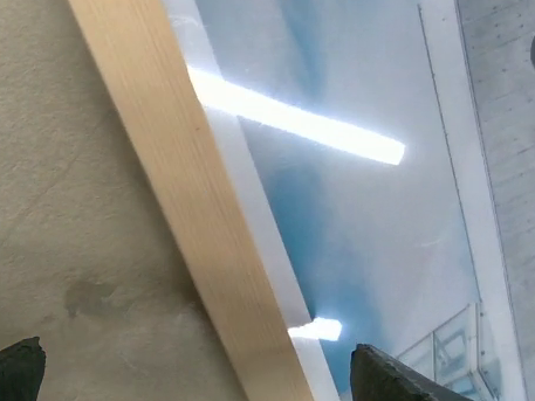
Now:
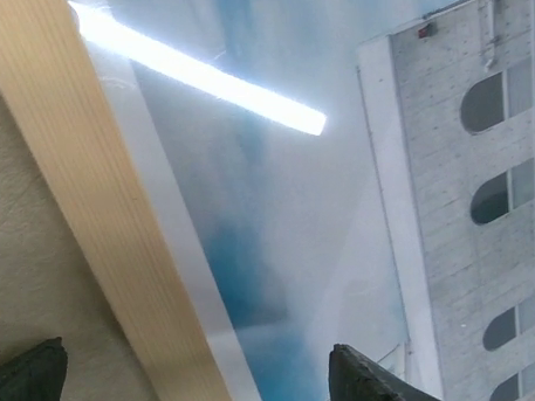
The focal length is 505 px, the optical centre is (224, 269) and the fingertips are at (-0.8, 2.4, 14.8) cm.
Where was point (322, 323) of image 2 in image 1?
[385, 276]
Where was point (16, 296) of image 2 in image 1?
[91, 223]
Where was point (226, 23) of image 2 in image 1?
out of view
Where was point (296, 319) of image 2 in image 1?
[359, 270]
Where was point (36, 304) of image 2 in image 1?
[107, 233]
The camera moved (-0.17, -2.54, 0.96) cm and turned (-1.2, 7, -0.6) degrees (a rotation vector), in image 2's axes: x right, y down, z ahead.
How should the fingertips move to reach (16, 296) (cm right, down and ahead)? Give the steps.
In image 1: (91, 223)
Lens distortion: small
Corrected for the turn = (91, 223) rotated by (1.2, -7, 0.6) degrees = (23, 208)
Parallax in y = 208 - 296 = -88 px
Pixels from centre = 208 - 269 = -61 px
Depth = (focal length * move down - pixels from centre * move ahead) / parallax = (505 * (-2.54) - (-61) * 0.96) / (-88) = (-1282.7 - (-58.56)) / (-88) = -1224.14 / (-88) = 13.9 cm
Right of the camera = (x - centre x) * depth / focal length = (16 - 224) * 13.9 / 505 = -5.7 cm
Down from the camera = (y - centre y) * depth / focal length = (296 - 269) * 13.9 / 505 = 0.7 cm
From the fingertips = (right, down, depth) - fingertips = (-5.7, 0.7, 13.9) - (-0.8, 2.4, 14.8) = (-4.9, -1.7, -0.9) cm
Would the fingertips close on that exact spot? maybe
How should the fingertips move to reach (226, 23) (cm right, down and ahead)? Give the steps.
In image 1: out of view, so can't triangulate
Estimated depth: about 12.9 cm
Right of the camera = (x - centre x) * depth / focal length = (226 - 224) * 12.9 / 505 = 0.1 cm
Down from the camera = (y - centre y) * depth / focal length = (23 - 269) * 12.9 / 505 = -6.3 cm
From the fingertips = (right, down, depth) - fingertips = (0.1, -6.3, 12.9) - (-0.8, 2.4, 14.8) = (0.9, -8.7, -1.9) cm
Would the fingertips close on that exact spot? no
